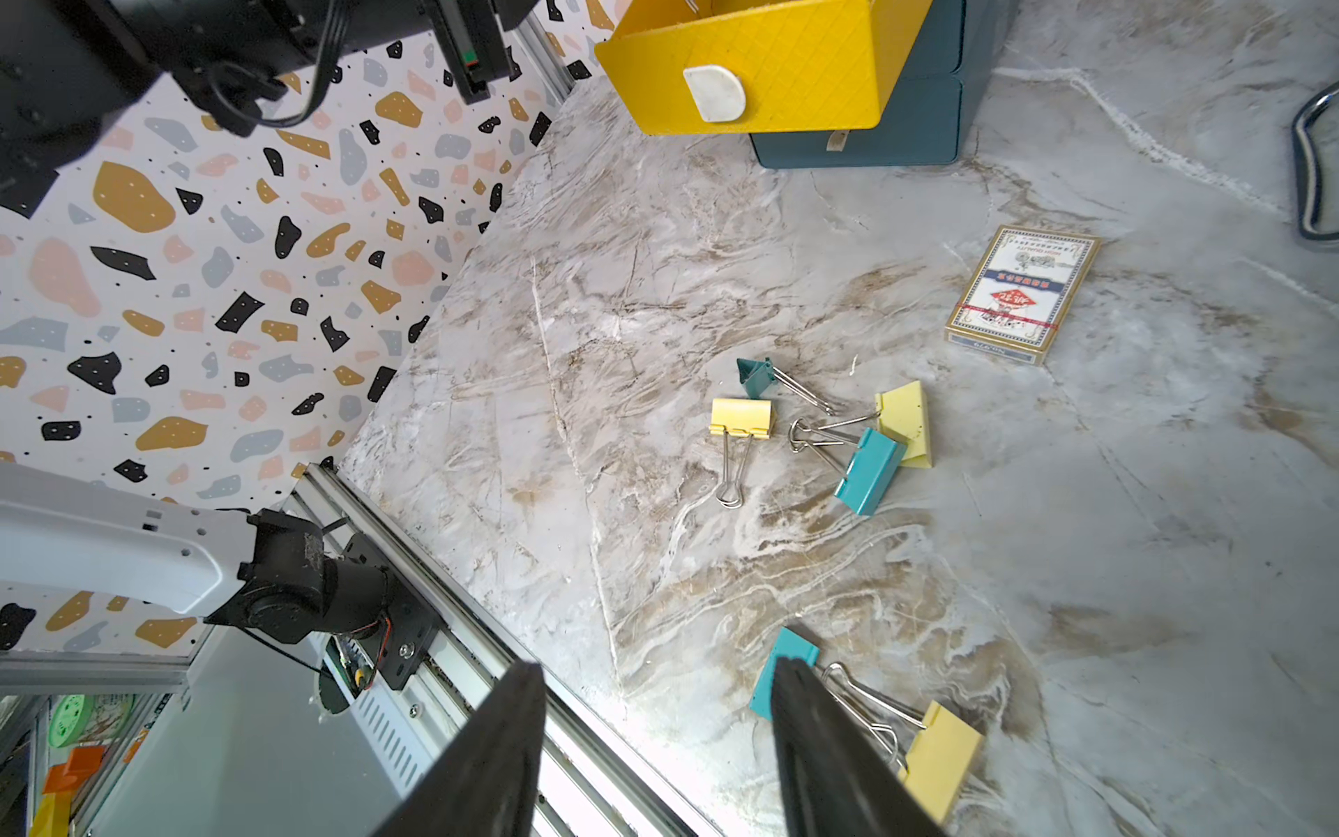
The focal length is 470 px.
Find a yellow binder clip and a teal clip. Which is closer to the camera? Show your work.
Yellow binder clip: pixel (741, 416), depth ≈ 37.7 cm
Teal clip: pixel (876, 460), depth ≈ 30.6 cm
Compare the depths: 30.6 < 37.7
Answer: teal clip
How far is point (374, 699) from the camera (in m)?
0.453
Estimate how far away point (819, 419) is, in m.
0.362
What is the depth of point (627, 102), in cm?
33.4
